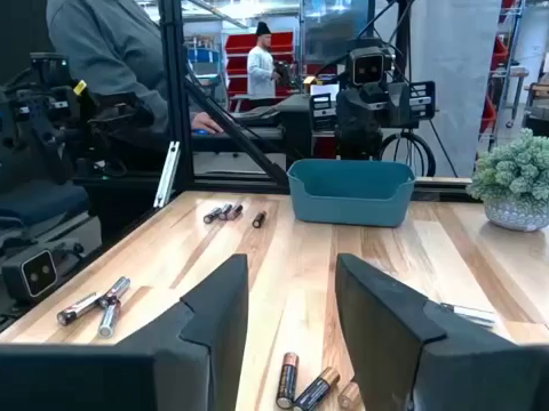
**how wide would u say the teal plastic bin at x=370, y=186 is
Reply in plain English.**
Width-wise, the teal plastic bin at x=370, y=186 comes in at 18.6 cm.

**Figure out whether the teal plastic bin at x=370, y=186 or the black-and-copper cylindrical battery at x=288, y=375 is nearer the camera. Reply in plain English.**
Between the black-and-copper cylindrical battery at x=288, y=375 and the teal plastic bin at x=370, y=186, the one closer to the camera is the black-and-copper cylindrical battery.

